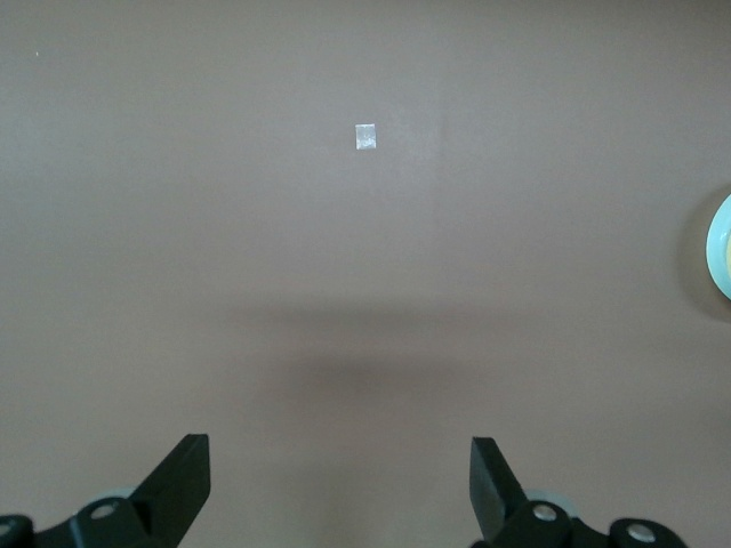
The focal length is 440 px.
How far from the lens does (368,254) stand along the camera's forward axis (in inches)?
22.60

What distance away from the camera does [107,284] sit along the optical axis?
59.5cm

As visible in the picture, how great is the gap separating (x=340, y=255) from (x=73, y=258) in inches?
14.23

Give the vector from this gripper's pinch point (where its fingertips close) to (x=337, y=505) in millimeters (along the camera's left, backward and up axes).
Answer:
(35, -469, -264)

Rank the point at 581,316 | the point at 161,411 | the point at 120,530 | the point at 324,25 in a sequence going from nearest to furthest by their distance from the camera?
the point at 120,530, the point at 324,25, the point at 581,316, the point at 161,411

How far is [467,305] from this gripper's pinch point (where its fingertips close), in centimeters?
43.9

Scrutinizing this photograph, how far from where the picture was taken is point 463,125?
544mm

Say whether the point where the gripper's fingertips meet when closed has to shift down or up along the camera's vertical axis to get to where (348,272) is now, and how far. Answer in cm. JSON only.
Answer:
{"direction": "up", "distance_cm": 7.1}

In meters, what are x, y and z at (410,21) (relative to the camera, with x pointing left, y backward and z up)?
(-0.050, -0.528, 0.310)

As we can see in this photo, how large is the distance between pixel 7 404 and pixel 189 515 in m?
0.687

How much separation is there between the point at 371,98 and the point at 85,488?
684 mm

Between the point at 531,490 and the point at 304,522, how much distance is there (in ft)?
1.077

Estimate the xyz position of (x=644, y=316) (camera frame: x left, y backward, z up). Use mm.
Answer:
(-360, -573, -49)

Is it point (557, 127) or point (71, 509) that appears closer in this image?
point (557, 127)

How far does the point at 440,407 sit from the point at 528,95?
416 mm

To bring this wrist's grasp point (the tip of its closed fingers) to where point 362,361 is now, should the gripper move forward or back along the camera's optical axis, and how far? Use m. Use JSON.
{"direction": "forward", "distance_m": 0.433}

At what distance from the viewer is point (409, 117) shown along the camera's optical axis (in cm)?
54.5

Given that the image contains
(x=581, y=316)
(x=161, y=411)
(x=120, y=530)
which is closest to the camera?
(x=120, y=530)

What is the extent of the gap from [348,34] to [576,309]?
1.474 ft

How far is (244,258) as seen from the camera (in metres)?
0.582

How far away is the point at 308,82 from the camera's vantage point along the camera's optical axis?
0.543 meters

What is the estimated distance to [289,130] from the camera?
55.3 centimetres

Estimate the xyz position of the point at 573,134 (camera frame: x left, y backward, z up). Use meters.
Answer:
(-0.252, -0.541, 0.178)

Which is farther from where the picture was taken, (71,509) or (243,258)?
(71,509)

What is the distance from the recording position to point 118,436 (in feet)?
2.066

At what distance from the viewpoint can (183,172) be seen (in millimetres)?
567

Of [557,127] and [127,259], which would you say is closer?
[557,127]
